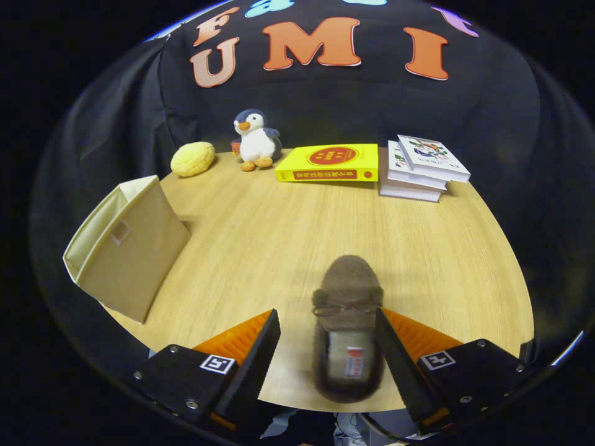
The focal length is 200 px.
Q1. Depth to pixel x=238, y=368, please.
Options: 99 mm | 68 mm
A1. 68 mm

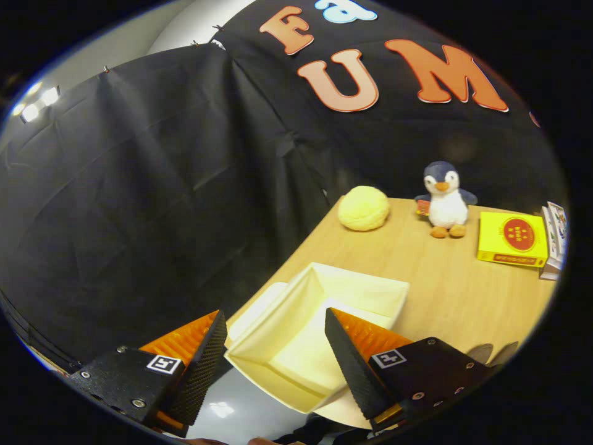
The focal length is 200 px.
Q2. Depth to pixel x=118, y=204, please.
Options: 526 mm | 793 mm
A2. 526 mm

